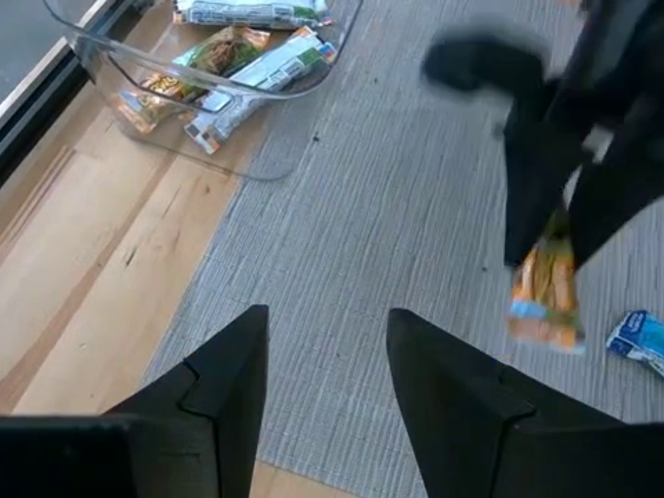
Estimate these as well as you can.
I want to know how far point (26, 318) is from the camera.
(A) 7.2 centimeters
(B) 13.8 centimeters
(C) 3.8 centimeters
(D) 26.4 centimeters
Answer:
D
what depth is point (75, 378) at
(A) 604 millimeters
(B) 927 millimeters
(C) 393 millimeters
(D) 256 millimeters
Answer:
D
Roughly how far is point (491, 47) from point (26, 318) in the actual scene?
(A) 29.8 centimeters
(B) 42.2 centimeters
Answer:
A
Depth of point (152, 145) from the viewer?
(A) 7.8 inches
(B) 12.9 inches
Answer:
B
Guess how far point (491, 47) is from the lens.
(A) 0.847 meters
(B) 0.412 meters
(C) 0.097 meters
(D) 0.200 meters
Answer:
D
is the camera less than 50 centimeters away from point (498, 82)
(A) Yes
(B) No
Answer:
A
